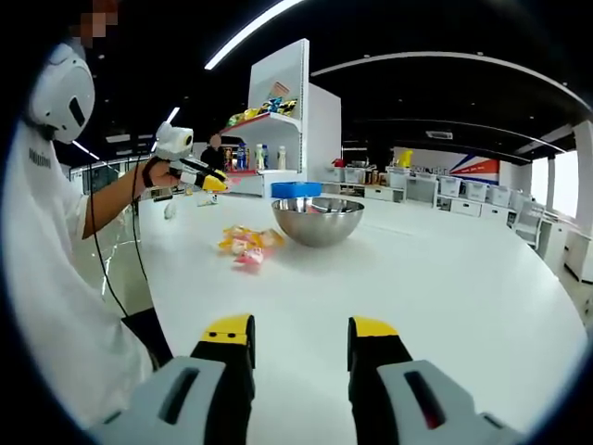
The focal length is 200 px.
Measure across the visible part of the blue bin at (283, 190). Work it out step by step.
Actual span ~ 30.9 cm
Edges: (271, 191), (320, 188)
Apparent span = sqrt((320 - 271)**2 + (191 - 188)**2) = 49 px
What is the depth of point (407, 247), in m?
0.414
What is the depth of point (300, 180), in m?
1.372
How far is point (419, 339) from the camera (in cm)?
15.6
